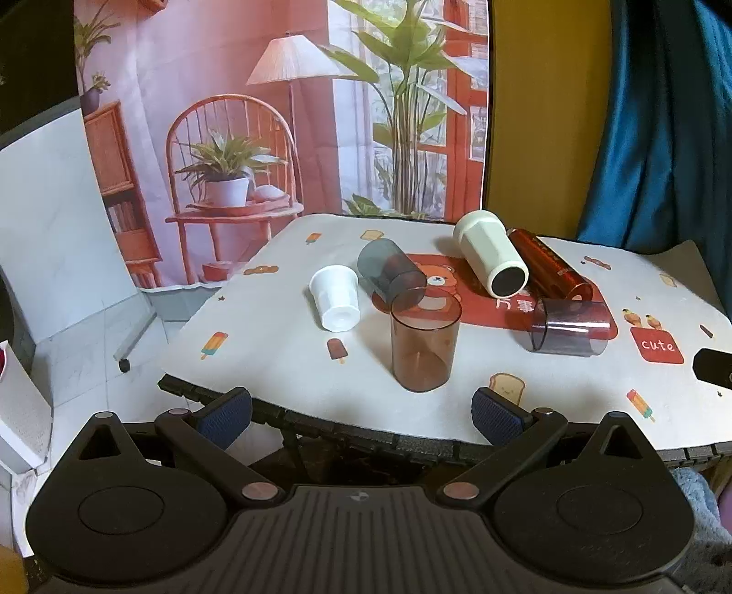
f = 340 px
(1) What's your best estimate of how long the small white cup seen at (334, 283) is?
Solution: Around 3.4 inches.
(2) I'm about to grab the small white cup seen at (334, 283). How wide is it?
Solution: Around 2.1 inches.
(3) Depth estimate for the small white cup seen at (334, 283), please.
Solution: Around 16.8 inches.
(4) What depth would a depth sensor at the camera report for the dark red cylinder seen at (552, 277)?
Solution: Around 17.3 inches.
